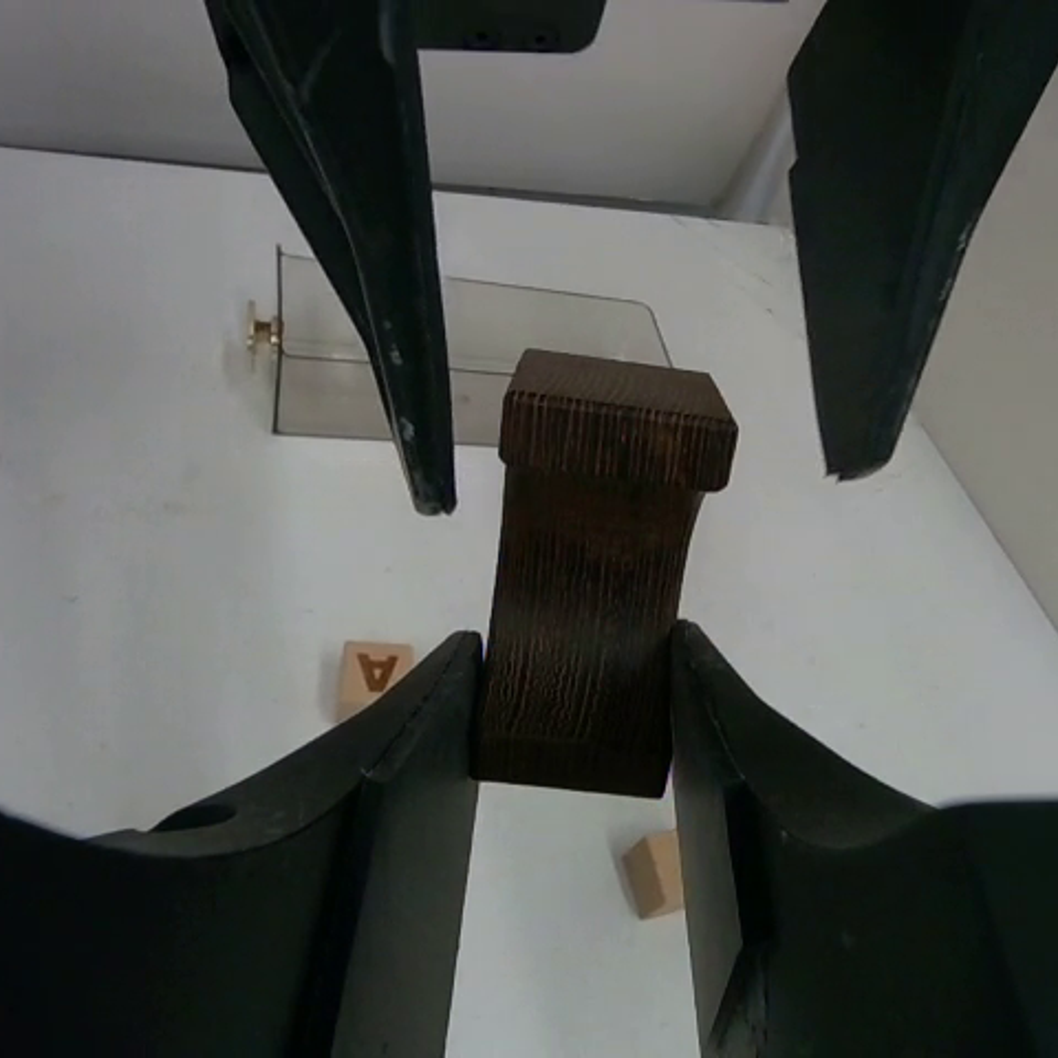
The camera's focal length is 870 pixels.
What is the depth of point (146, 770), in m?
0.348
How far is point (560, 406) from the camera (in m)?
0.110
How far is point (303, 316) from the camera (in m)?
0.522
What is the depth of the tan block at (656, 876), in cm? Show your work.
Actual size: about 3.1 cm
Opposite edges: (647, 838), (666, 912)
Apparent size = sqrt((666 - 647)^2 + (912 - 838)^2) = 76 px
Depth = focal length * actual size / apparent size = 870 * 3.1 / 76 = 35.5 cm
